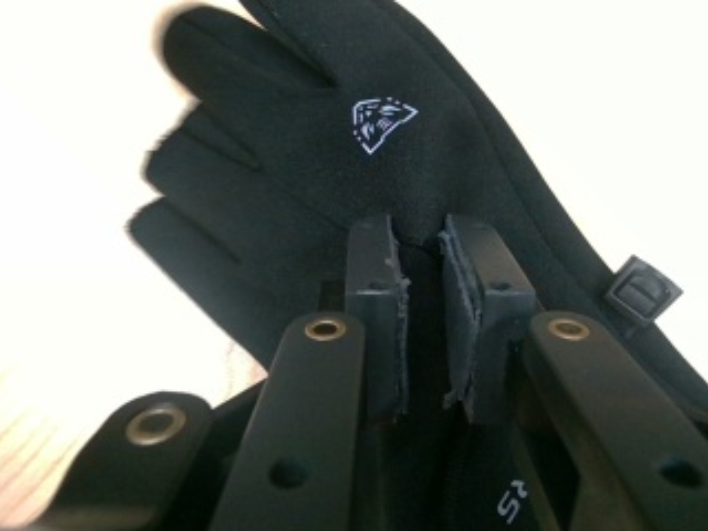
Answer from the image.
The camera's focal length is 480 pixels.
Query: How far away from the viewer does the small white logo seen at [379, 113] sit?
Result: The camera is 12.2 cm from the small white logo seen at [379, 113].
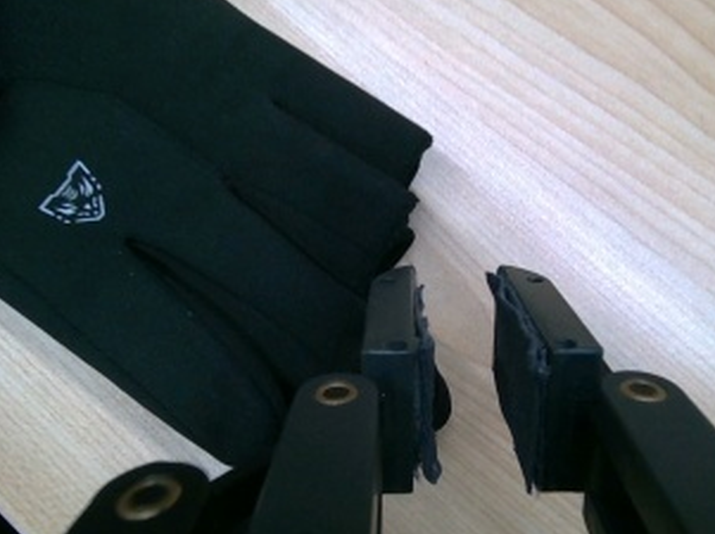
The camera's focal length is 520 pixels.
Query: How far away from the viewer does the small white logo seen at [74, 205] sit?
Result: The camera is 12.7 cm from the small white logo seen at [74, 205].
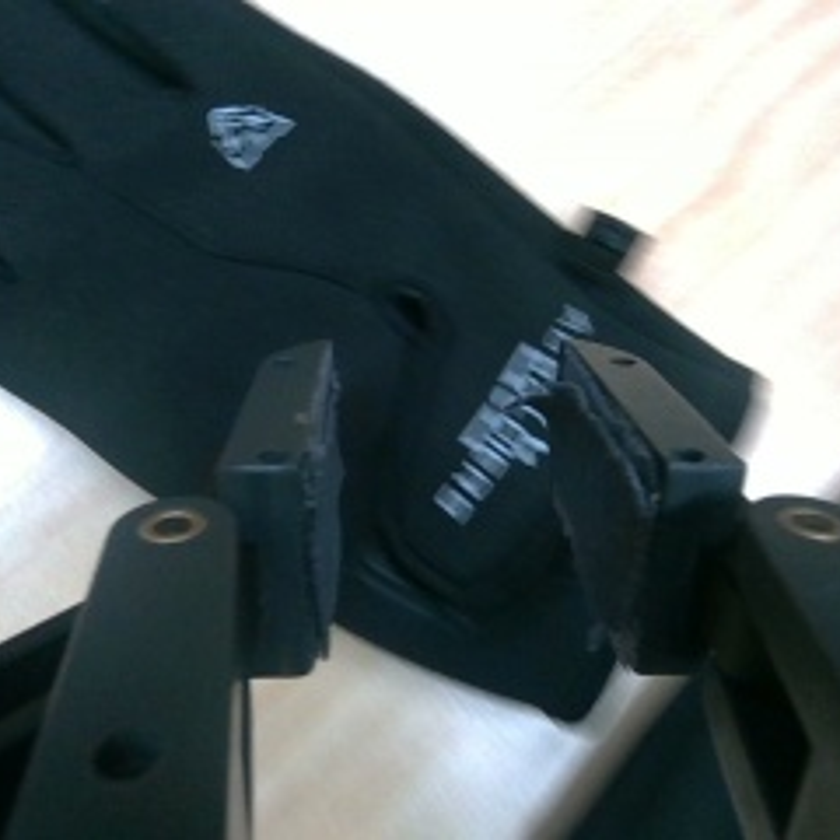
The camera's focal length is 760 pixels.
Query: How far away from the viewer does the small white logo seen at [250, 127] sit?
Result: The camera is 16.0 cm from the small white logo seen at [250, 127].
